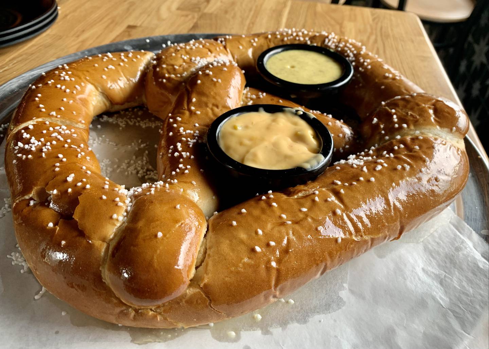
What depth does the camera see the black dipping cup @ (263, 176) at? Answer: 12.5 in.
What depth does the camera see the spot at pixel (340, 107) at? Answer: 17.5 in.
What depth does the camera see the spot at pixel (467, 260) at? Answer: 13.3 in.
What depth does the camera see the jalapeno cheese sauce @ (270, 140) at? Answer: 13.2 in.
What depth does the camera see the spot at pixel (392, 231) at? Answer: 12.8 in.
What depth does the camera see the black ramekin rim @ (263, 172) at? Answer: 12.5 in.
